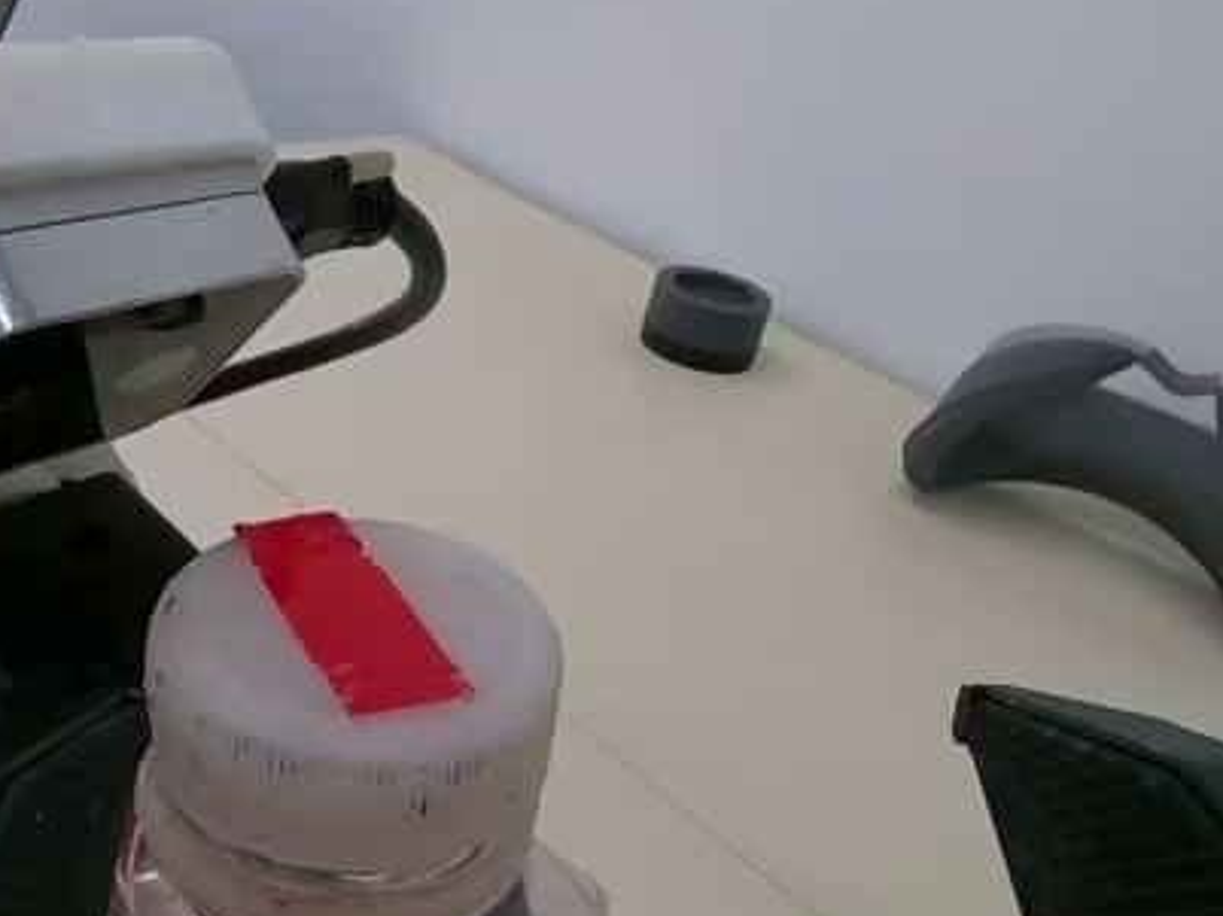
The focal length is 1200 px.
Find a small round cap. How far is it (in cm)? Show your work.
Position in the image: (704, 311)
Endpoints: (652, 304), (763, 336)
Span in the image = √((763 - 652)² + (336 - 304)²) = 116 px
Physical span ≈ 6.2 cm
Depth = focal length · physical span / span in the image = 1200 · 6.2 / 116 = 64.1 cm
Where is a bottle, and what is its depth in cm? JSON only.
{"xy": [345, 902], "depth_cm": 10.5}
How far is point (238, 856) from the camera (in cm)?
10.4
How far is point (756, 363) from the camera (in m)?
0.673
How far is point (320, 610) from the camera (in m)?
0.110
